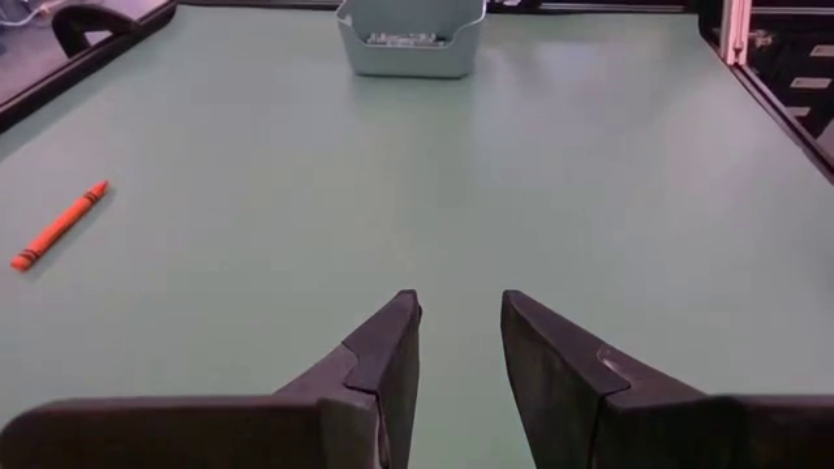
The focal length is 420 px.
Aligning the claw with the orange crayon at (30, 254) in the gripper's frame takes 25.9 cm left and 4.5 cm down.
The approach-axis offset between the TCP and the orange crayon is 14.9 cm.
